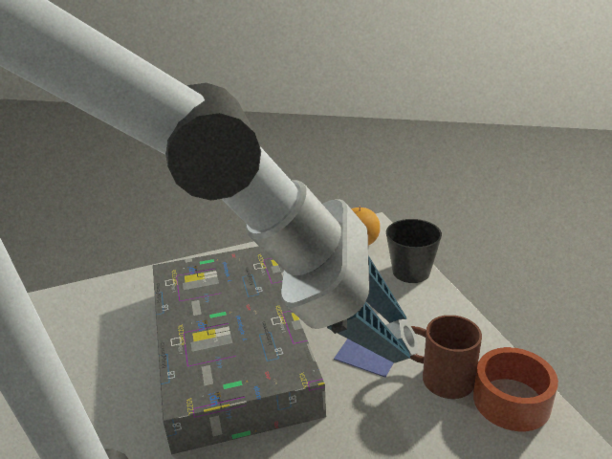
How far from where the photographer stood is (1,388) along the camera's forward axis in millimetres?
422

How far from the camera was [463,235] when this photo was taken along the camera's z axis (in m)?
2.647

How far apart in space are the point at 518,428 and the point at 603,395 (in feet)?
4.426

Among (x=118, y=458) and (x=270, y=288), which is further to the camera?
(x=270, y=288)

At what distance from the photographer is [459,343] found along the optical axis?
0.777 metres

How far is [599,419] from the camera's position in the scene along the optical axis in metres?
1.751

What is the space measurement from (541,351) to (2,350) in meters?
1.929

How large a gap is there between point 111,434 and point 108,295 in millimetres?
297

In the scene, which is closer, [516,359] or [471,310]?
[516,359]

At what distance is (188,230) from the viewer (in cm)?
279.2

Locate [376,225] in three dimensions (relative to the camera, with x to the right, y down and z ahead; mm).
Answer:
(123, -8, 1023)

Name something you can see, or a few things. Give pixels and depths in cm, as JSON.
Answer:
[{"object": "mug", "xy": [446, 363], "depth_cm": 71.8}, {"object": "cup", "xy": [412, 258], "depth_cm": 92.0}, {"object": "box", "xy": [230, 351], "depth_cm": 75.4}]

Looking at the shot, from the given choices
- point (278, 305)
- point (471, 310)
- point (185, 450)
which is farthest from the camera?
point (471, 310)

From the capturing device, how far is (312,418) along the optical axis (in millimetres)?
724

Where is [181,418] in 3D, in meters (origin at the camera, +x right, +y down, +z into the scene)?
(-0.143, 0.216, 0.667)

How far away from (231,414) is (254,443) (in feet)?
0.165

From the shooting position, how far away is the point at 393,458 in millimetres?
675

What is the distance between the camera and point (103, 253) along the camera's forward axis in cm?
265.3
